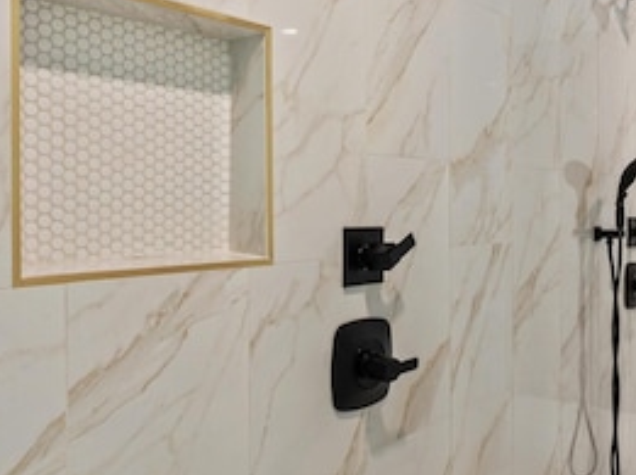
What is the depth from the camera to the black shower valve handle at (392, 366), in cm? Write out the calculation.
Opposite edges: (356, 361), (418, 367)
Physical size parallel to the image plane ~ 13.4 cm
Size in the image = sqrt((418 - 356)**2 + (367 - 361)**2) = 62 px
Focal length ~ 750 px
Depth = focal length * physical size / size in the image = 750 * 13.4 / 62 = 162.1 cm
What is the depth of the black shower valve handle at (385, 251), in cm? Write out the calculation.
Opposite edges: (363, 260), (415, 244)
Physical size parallel to the image plane ~ 11.8 cm
Size in the image = sqrt((415 - 363)**2 + (260 - 244)**2) = 54 px
Depth = focal length * physical size / size in the image = 750 * 11.8 / 54 = 163.9 cm
